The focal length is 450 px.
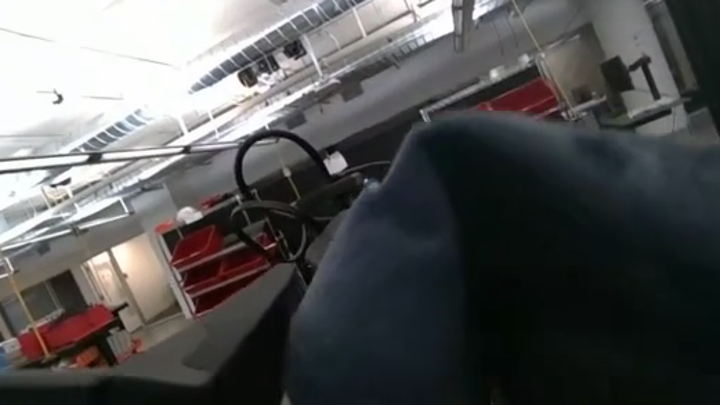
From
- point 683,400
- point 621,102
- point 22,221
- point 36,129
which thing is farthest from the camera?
point 22,221

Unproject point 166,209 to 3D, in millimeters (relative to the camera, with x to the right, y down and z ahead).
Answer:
(-2327, 83, 5304)

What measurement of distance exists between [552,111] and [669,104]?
102.3 cm

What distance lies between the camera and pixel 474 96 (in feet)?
15.416

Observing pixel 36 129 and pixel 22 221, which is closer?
pixel 36 129

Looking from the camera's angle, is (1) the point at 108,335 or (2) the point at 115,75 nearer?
(1) the point at 108,335

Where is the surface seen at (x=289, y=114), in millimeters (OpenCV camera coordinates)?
(-823, -1027, 5195)

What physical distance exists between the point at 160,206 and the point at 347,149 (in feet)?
7.698

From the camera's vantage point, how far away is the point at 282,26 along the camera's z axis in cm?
415.5

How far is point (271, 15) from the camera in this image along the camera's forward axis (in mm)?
4114

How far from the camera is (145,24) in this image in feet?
11.677

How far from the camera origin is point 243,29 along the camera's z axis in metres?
4.195

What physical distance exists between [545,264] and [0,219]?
6114mm

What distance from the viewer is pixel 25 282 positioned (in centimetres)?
478.9

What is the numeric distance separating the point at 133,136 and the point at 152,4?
189.7 cm

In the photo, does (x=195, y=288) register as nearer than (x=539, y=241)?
No

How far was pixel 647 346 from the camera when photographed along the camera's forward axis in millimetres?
63

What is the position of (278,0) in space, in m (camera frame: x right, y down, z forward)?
(-0.737, -1.817, 4.018)

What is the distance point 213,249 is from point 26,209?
2.050 meters

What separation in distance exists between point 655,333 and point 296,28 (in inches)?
179.56

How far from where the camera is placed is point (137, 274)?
5.150m

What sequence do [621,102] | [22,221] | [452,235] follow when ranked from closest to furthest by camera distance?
[452,235] < [621,102] < [22,221]

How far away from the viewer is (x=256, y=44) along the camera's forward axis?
426.0 centimetres
